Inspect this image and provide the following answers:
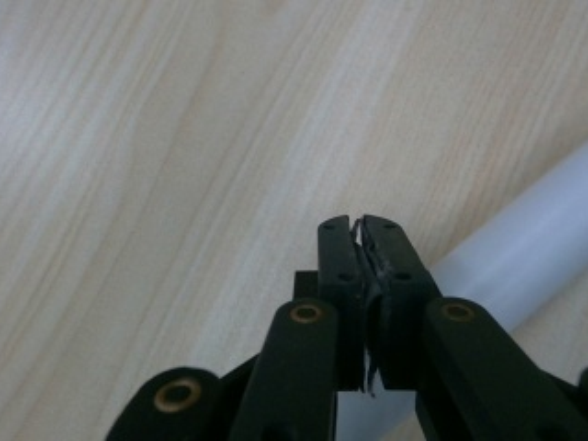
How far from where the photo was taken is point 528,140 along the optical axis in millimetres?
119

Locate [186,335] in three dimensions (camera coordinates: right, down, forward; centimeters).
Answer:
(-3.5, 3.7, 13.2)

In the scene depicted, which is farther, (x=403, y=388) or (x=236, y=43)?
(x=236, y=43)

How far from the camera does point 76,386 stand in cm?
13.8

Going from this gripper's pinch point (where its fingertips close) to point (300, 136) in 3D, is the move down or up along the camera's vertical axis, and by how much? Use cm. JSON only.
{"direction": "up", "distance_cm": 3.6}

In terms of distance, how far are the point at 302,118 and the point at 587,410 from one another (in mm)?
112

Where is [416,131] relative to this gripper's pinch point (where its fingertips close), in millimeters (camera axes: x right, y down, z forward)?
(22, -37, 16)

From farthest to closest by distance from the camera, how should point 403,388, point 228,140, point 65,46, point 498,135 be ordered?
point 65,46 > point 228,140 > point 498,135 > point 403,388

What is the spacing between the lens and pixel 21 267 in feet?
0.50

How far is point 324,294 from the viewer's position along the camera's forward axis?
7.6 cm

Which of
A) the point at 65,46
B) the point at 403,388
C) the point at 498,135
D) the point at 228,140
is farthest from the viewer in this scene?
the point at 65,46

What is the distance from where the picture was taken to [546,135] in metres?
0.12

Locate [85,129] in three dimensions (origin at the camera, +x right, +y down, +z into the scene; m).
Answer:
(-0.078, -0.034, 0.156)

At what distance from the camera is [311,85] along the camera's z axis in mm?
139

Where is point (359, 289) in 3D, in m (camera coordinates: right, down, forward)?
(0.013, 0.013, 0.075)

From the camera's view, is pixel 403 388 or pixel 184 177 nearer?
pixel 403 388

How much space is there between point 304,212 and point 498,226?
0.06 m

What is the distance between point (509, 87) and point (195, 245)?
0.12m

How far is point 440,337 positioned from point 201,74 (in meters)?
0.13

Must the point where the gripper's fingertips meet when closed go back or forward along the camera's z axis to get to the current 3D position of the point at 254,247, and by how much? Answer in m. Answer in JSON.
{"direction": "forward", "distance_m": 0.021}

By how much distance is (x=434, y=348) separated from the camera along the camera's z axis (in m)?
0.06

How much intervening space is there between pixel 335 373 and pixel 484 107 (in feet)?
0.34

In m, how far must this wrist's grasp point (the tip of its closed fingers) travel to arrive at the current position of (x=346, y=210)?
0.02

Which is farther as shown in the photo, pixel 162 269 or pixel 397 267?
pixel 162 269

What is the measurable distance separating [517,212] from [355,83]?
0.221 ft

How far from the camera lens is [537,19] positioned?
12.6 cm

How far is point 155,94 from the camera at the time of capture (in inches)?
6.01
